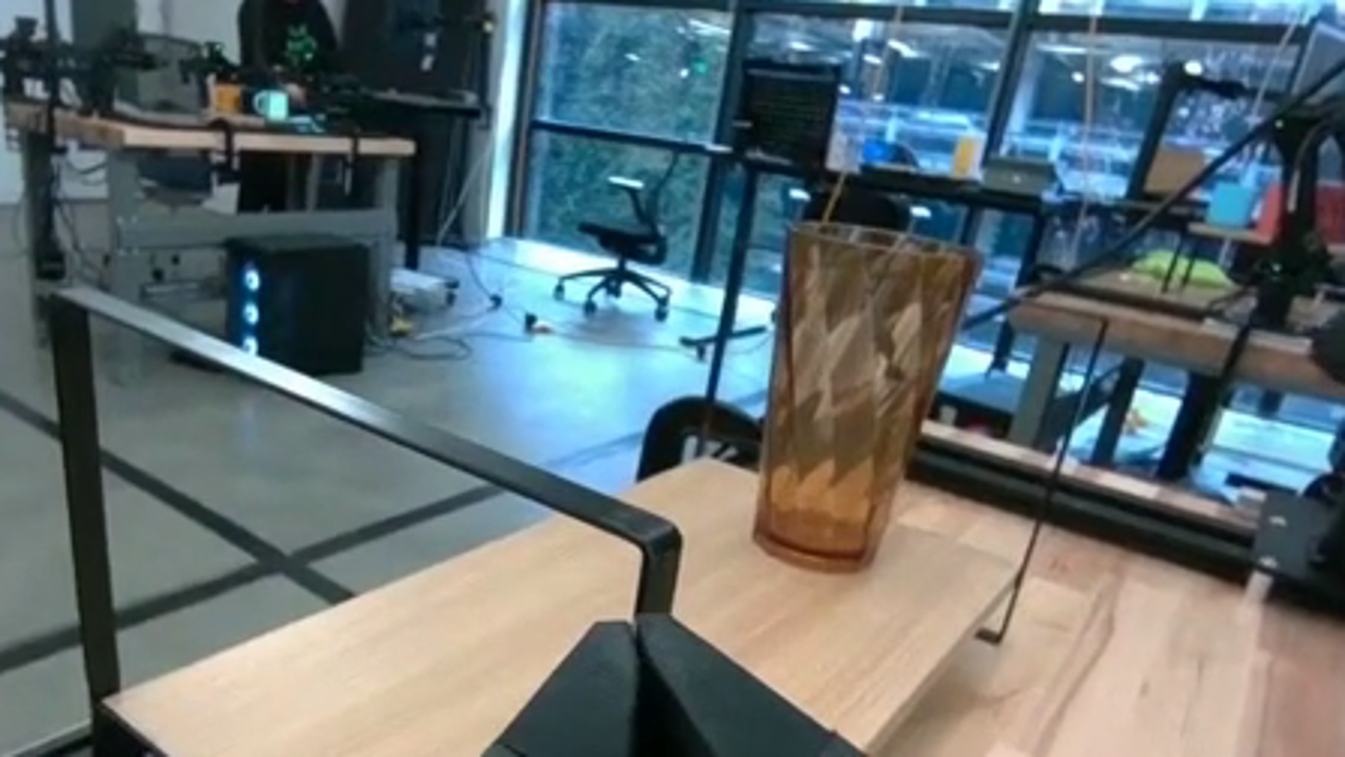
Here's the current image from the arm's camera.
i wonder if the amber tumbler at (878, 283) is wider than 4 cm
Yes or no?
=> yes
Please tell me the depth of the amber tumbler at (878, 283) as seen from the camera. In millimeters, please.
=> 427 mm
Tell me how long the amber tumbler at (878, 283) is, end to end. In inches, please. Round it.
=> 6 in
